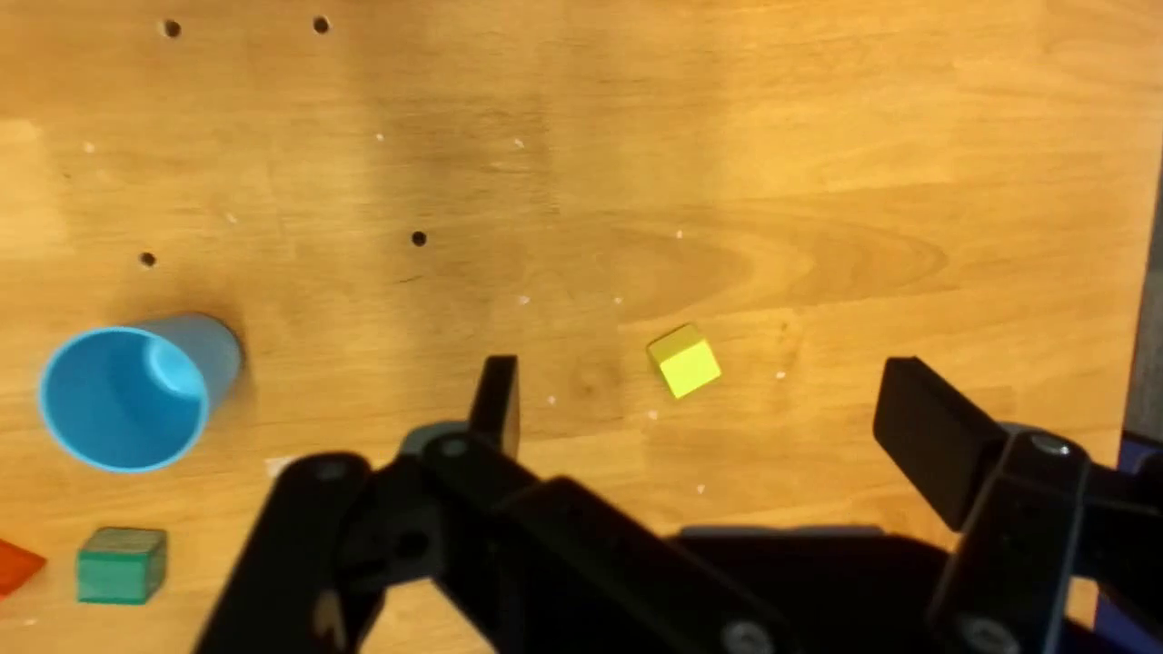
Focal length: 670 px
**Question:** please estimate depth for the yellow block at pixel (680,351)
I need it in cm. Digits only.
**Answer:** 44.5

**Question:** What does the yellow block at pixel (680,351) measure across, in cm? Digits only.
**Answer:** 3.7

